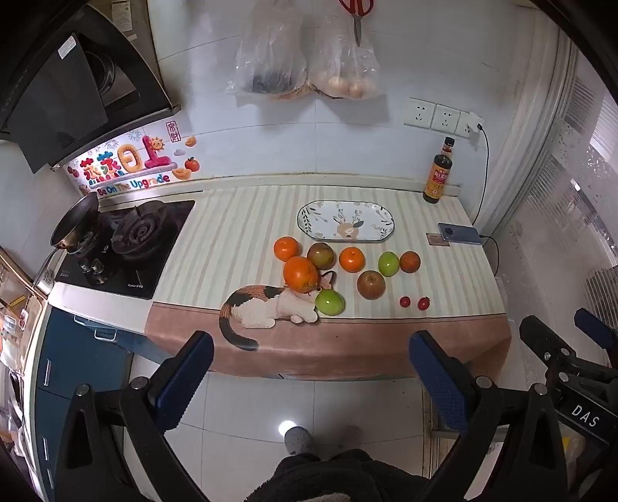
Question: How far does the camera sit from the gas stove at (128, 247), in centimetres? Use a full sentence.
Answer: The gas stove at (128, 247) lies at roughly 61.3 cm from the camera.

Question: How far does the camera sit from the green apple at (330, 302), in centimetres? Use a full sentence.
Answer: The green apple at (330, 302) lies at roughly 49.2 cm from the camera.

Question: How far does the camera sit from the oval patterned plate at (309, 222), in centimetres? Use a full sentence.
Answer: The oval patterned plate at (309, 222) lies at roughly 67.4 cm from the camera.

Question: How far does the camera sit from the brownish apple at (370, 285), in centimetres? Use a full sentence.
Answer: The brownish apple at (370, 285) lies at roughly 50.6 cm from the camera.

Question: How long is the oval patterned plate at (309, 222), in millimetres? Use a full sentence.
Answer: The physical length of the oval patterned plate at (309, 222) comes to roughly 281 mm.

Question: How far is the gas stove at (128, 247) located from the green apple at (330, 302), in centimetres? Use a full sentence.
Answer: Measured in 3D, the distance from the gas stove at (128, 247) to the green apple at (330, 302) is 67.3 cm.

